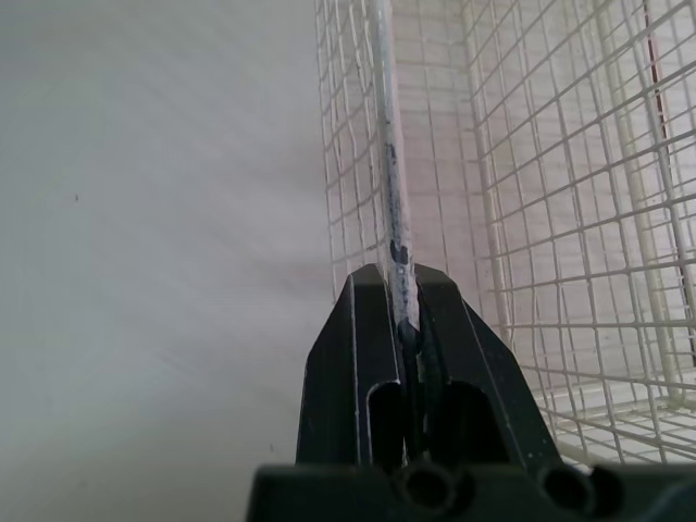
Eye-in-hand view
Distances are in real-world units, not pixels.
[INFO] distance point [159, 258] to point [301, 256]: 5.6 cm
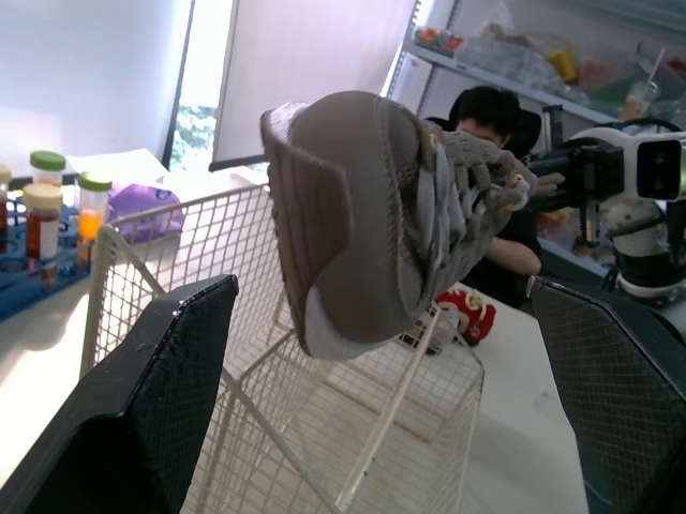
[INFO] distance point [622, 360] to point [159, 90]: 114.9 cm
